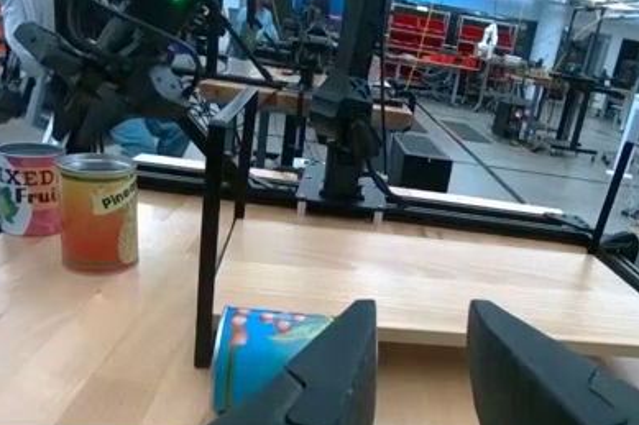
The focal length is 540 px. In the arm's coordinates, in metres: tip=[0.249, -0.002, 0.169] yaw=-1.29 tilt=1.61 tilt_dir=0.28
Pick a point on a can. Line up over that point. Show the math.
Can: at (99, 176)
Spot straight below the gripper: below the image
Offset right in the image: about -0.245 m
Offset up in the image: about 0.355 m
Image right, in the arm's axes = (cos(yaw), sin(yaw)) = (cos(-1.29), sin(-1.29)) = (0.277, -0.961)
Image up, in the arm's axes = (-sin(yaw), cos(yaw)) = (0.961, 0.277)
Move = offset right * image right + offset up * image up = -0.245 * (0.277, -0.961) + 0.355 * (0.961, 0.277) = (0.273, 0.334) m
New position = tip + move = (0.249, -0.002) + (0.273, 0.334) = (0.522, 0.332) m
Distance to move = sqrt(0.273^2 + 0.334^2) = 0.431 m
Lined up already (within 0.02 m)? 0.431 >= 0.02, so no
